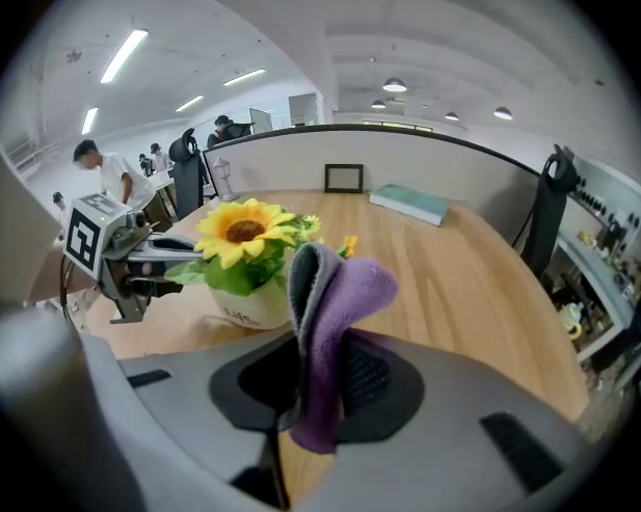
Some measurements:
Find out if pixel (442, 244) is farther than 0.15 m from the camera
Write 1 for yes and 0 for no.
1

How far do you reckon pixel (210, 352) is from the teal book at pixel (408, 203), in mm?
539 mm

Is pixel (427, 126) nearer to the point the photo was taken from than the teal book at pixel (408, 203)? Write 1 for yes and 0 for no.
0

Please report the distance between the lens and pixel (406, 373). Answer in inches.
1.9 in

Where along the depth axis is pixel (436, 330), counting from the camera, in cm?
18.1 cm

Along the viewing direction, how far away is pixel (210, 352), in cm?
5.9 cm

